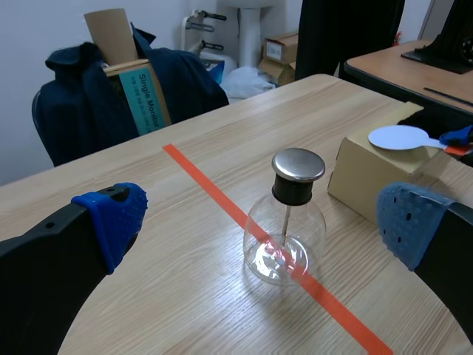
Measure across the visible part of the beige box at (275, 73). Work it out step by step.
Physical size ≈ 15.5 cm
Endpoints: (274, 83), (277, 62)
Apparent size = √((277 - 274)² + (83 - 62)²) = 21 px
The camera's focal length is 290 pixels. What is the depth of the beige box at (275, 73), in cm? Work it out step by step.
Depth = focal length × physical size / apparent size = 290 × 15.5 / 21 = 214.0 cm
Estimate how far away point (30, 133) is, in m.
1.48
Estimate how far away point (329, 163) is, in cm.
51.3
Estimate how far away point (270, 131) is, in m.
0.59
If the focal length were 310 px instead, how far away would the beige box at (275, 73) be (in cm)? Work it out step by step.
Depth = focal length × physical size / apparent size = 310 × 15.5 / 21 = 228.8 cm
